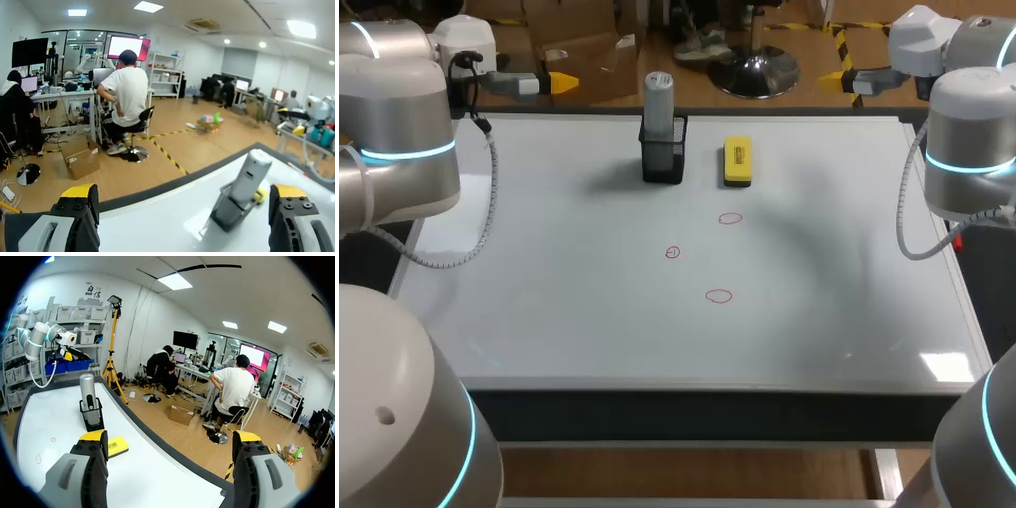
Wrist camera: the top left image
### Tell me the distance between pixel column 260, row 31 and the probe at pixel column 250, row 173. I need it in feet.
13.6

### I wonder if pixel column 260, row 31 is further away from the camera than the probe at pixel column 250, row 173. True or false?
True

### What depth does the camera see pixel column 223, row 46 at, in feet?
16.8

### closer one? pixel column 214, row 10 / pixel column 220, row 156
pixel column 220, row 156

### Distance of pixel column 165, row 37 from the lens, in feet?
14.1

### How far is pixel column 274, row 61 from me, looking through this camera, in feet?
11.6

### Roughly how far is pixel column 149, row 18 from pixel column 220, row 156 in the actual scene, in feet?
14.1

